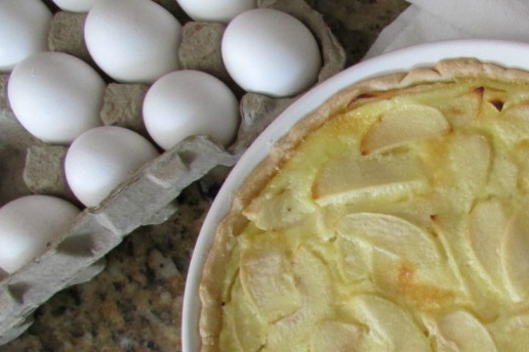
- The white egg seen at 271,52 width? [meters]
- About 0.043 m.
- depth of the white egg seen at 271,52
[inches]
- About 22.4 in.
